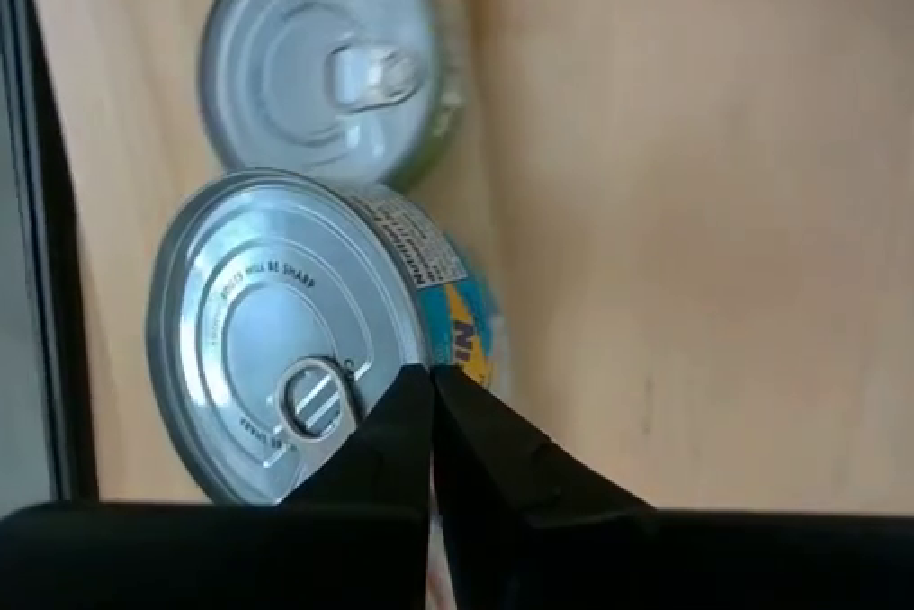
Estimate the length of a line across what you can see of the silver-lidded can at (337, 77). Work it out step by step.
Actual span: about 8.7 cm
Edges: (200, 77), (457, 77)
Span in pixels = 457 - 200 = 257 px
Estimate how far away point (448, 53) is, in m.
0.178
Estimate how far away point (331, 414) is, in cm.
12.4
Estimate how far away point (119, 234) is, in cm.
26.9
